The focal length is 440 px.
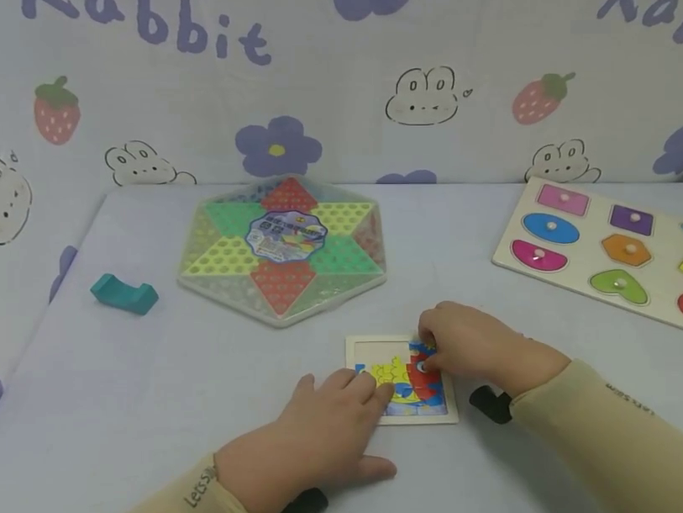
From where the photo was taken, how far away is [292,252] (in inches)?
22.06

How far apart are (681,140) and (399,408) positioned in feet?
2.01

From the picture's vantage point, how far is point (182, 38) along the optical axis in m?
0.51

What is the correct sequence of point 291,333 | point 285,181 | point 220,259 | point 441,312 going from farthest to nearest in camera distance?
point 285,181
point 220,259
point 291,333
point 441,312

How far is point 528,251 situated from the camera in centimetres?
57.4

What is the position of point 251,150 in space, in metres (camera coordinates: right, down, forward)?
(-0.129, -0.170, 0.643)

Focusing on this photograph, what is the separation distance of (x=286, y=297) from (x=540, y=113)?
0.44 metres

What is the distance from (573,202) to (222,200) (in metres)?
0.52

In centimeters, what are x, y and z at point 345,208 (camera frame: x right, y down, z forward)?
(0.6, -7.5, 62.3)

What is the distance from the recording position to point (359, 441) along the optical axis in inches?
14.23

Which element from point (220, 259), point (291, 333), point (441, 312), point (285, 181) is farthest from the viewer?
point (285, 181)

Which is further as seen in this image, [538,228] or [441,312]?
[538,228]

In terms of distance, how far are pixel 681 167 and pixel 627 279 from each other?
28.3 centimetres

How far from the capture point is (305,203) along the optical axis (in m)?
0.63

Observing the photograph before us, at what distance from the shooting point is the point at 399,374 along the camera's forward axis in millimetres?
457

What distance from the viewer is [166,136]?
0.62 meters

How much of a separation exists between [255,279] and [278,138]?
236 millimetres

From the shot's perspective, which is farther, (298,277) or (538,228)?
(538,228)

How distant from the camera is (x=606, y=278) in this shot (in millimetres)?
541

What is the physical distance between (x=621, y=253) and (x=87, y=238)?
721mm

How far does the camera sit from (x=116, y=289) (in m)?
0.52

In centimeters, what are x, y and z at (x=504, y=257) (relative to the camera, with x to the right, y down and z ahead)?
(21.3, 0.2, 56.4)

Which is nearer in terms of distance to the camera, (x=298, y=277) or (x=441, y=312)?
(x=441, y=312)
